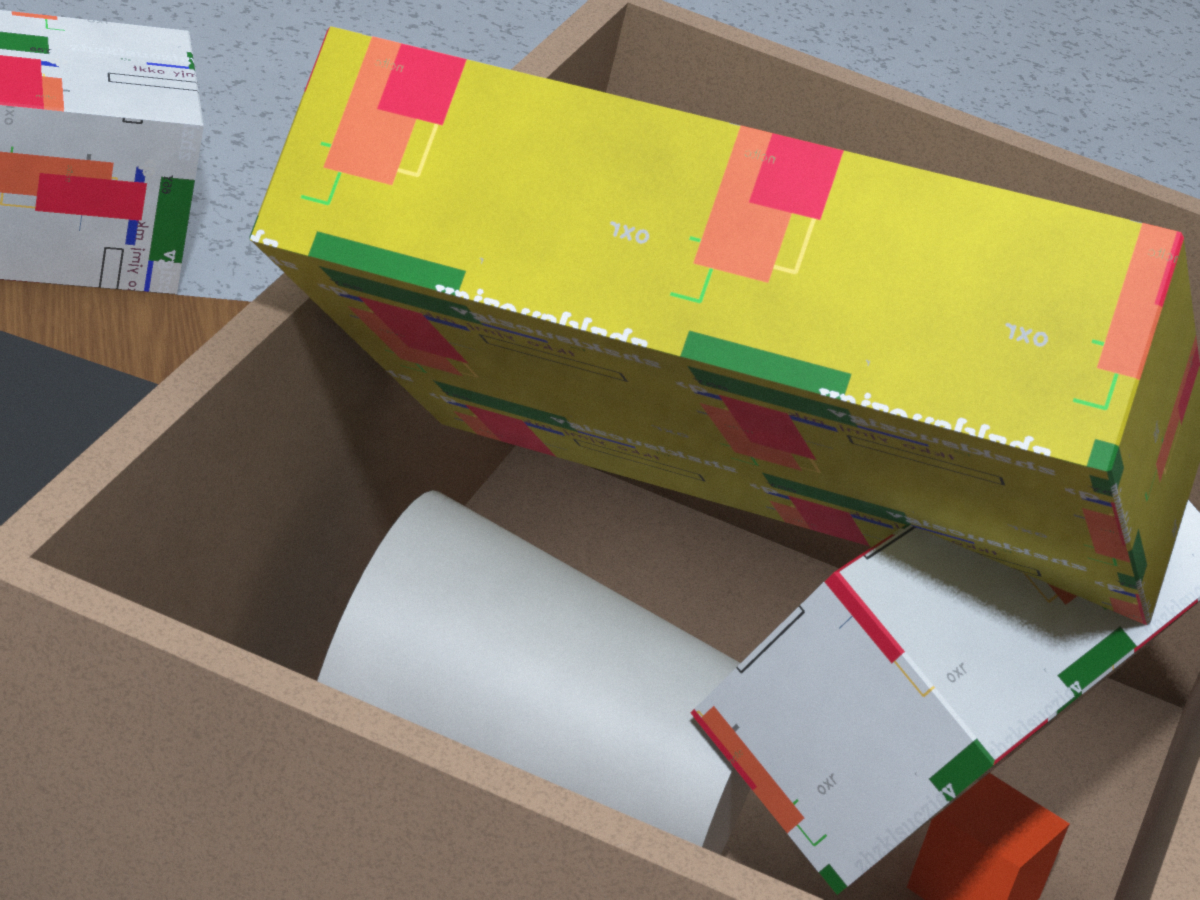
closer one? pixel (1066, 603) / the box at (750, 313)
The box at (750, 313)
Any idea how far the box at (750, 313) is from the cup at (537, 670)?
Around 165 millimetres
For the log: distance between pixel (1066, 603) and the block at (988, 847)?
Around 105 millimetres
How far off is pixel (1129, 671) from whoever took this picture?
Around 942 millimetres
So which is further, pixel (268, 266) or pixel (1039, 582)?
Pixel (268, 266)
